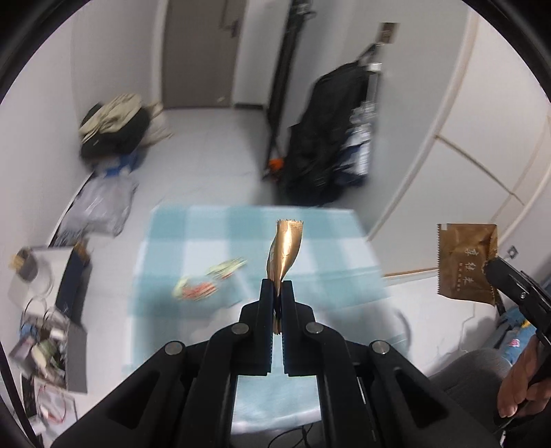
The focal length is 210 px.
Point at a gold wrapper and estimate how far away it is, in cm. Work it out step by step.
Position in the image: (286, 244)
Edges: (269, 253), (294, 260)
Span in pixels = √((294 − 269)² + (260 − 253)²) = 26 px
Actual span ≈ 1.4 cm
Distance = focal length × actual span / span in pixels = 210 × 1.4 / 26 = 11.3 cm
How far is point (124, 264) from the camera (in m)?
0.701
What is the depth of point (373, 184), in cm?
47.3
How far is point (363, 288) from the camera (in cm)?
34.3
